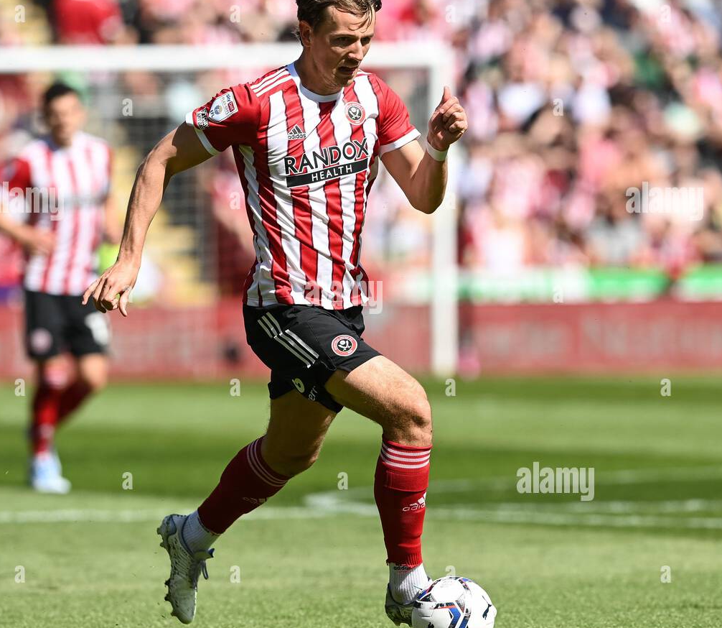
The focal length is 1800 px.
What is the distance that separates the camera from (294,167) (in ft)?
20.4

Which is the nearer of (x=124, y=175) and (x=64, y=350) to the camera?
(x=64, y=350)

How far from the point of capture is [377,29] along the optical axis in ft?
74.6

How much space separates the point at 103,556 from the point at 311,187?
9.78 feet

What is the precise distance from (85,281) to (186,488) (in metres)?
1.60

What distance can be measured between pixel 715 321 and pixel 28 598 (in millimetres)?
15182

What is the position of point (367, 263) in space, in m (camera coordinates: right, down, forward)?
(0.07, -0.60, 21.34)

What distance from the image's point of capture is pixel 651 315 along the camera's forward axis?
21112mm

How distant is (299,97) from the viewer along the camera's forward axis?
6.25 metres

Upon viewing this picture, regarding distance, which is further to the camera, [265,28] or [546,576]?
[265,28]

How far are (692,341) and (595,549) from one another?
42.6 ft

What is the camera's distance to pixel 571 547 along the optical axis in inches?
343

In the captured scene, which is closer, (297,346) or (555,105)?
(297,346)

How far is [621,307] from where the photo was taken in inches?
830

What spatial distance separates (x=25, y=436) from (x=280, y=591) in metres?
7.56

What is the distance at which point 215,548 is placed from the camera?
8883mm

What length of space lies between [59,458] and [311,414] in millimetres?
7156

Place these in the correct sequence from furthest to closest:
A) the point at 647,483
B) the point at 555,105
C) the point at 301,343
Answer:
the point at 555,105 > the point at 647,483 > the point at 301,343

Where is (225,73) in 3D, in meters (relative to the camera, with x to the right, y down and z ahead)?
(-1.58, -2.80, 21.06)

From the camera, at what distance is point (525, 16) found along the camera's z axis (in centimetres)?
2407

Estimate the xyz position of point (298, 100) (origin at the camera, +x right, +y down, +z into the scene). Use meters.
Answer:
(-0.21, -0.74, 6.24)

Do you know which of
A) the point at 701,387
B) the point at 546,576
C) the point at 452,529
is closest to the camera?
the point at 546,576

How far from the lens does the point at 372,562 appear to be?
27.4ft
